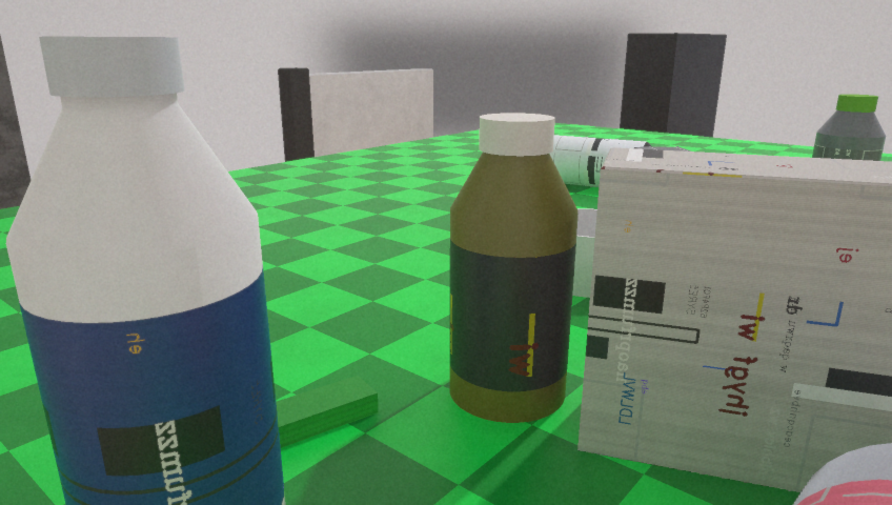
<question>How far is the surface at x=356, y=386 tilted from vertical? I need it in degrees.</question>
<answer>90</answer>
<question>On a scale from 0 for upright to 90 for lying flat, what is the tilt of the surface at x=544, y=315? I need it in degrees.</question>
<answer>0</answer>
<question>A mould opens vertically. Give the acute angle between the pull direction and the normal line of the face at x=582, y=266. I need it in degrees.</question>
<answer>86</answer>
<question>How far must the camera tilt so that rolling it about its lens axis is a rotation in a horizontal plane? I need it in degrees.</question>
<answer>71</answer>
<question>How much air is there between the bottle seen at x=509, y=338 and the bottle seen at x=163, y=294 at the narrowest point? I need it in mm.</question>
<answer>88</answer>
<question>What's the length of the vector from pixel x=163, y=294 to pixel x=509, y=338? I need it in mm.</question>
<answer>143</answer>
